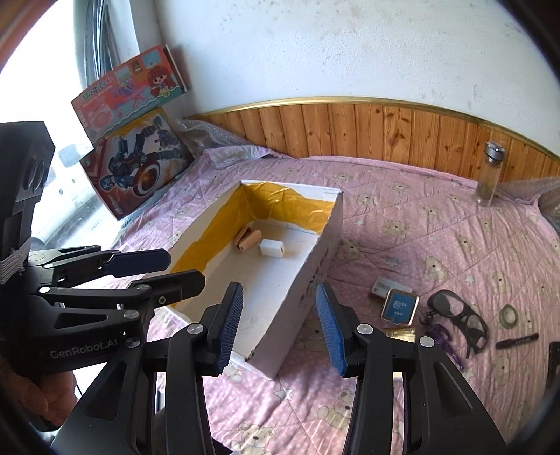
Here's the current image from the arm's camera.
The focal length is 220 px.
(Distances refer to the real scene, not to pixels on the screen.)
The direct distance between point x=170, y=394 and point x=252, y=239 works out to 16.7 in.
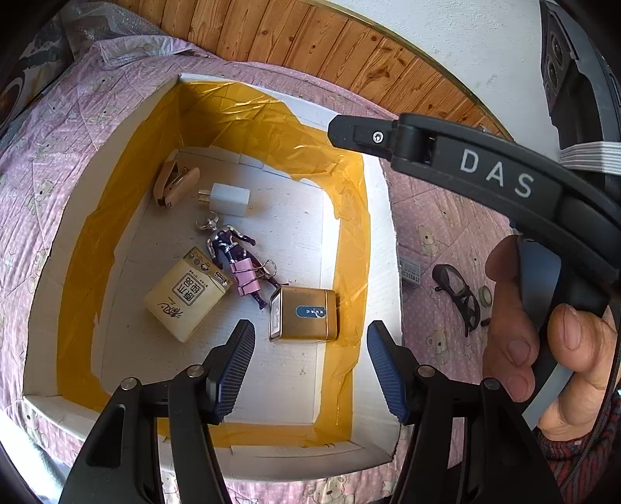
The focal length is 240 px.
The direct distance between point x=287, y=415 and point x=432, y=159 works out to 9.3 in.
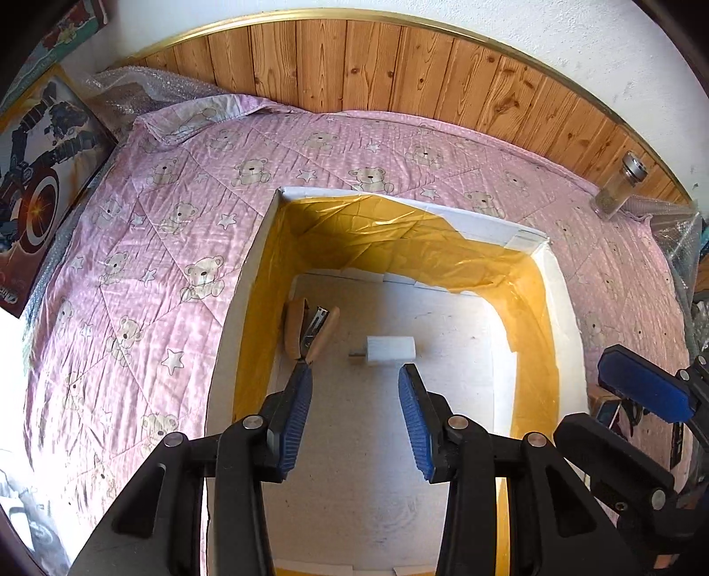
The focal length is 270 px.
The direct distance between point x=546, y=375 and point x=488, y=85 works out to 19.8 in.
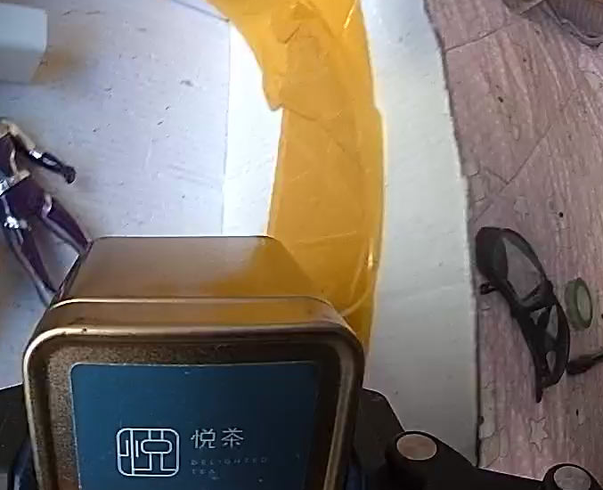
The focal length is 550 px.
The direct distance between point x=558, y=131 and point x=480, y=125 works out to 7.8 in.
